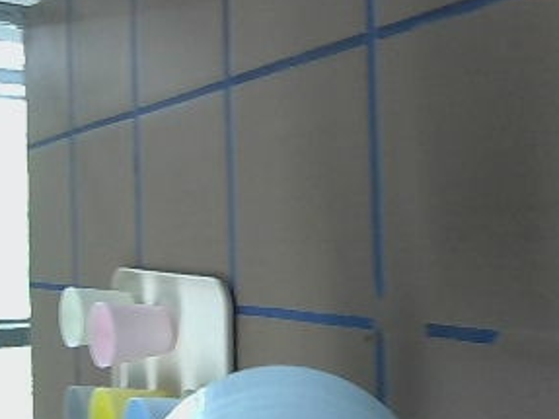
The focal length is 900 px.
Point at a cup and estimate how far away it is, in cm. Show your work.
Position in the image: (123, 332)
Edges: (88, 335), (176, 335)
Size in pixels = 176 - 88 = 88 px
Real size ≈ 10.4 cm
Distance from the camera = focal length × real size / size in pixels = 900 × 10.4 / 88 = 106.4 cm
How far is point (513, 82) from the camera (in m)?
0.611
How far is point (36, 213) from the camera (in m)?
1.529
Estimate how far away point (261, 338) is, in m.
0.899
